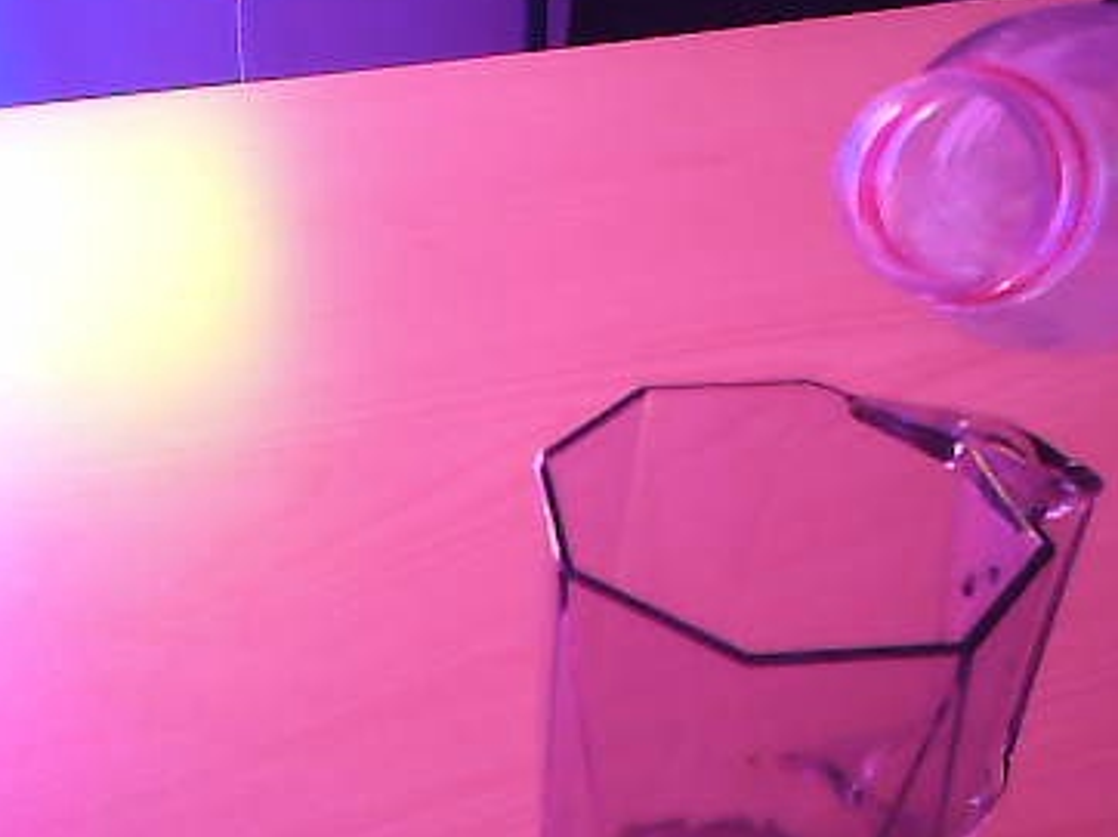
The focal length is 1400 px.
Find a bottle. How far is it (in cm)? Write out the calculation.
Position in the image: (1017, 183)
Edge pixels: (989, 27), (1059, 347)
Span in pixels = sqrt((1059 - 989)**2 + (347 - 27)**2) = 328 px
True span ~ 4.9 cm
Depth = focal length * true span / span in pixels = 1400 * 4.9 / 328 = 20.9 cm
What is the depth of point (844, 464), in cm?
25.4
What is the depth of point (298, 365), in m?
0.470
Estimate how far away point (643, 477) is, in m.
0.252
